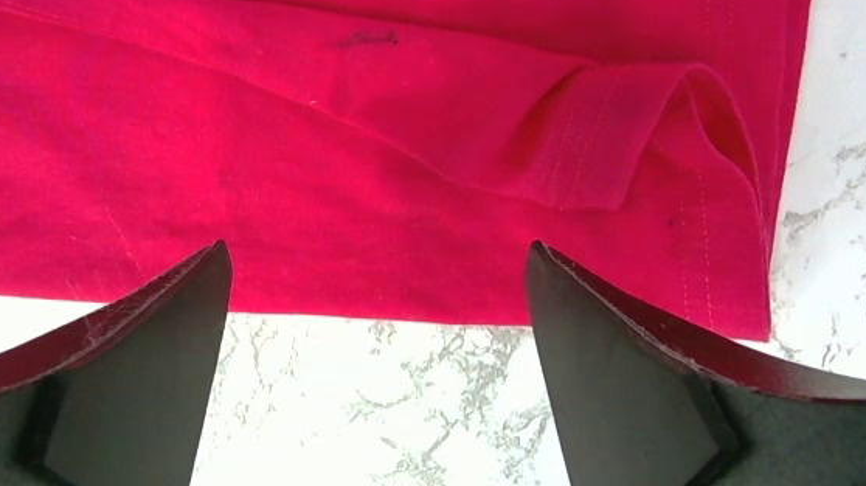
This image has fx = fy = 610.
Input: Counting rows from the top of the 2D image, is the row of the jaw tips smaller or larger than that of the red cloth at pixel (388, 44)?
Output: Larger.
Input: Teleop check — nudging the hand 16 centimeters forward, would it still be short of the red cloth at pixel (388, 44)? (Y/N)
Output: N.
